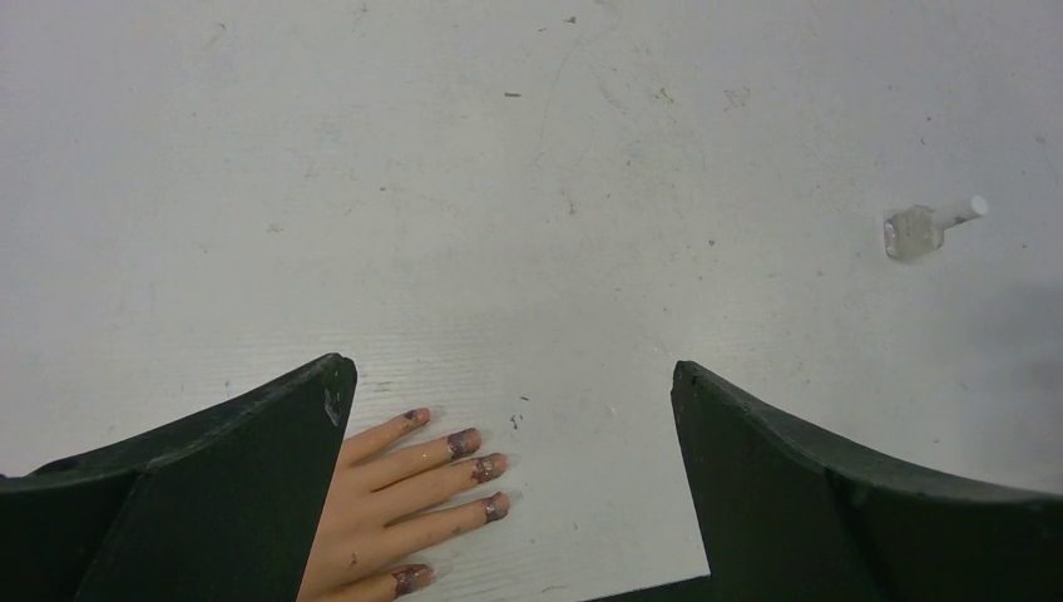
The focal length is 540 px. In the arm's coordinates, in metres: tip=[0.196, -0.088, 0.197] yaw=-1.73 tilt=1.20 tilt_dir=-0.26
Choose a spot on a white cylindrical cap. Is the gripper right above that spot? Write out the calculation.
White cylindrical cap: at (962, 212)
Going straight down, the gripper lands at: (448, 426)
Error right in the picture ≈ 0.372 m
Error up in the picture ≈ 0.162 m
Picture right, in the arm's axes = (cos(yaw), sin(yaw)) = (cos(-1.73), sin(-1.73)) = (-0.159, -0.987)
Picture up, in the arm's axes = (-sin(yaw), cos(yaw)) = (0.987, -0.159)
Move = error right * picture right + error up * picture up = 0.372 * (-0.159, -0.987) + 0.162 * (0.987, -0.159) = (0.101, -0.393) m
Goal = tip + move = (0.196, -0.088) + (0.101, -0.393) = (0.297, -0.481) m
Length of the move = sqrt(0.101^2 + (-0.393)^2) = 0.406 m
Lined up (within 0.02 m)? 0.406 >= 0.02, so no
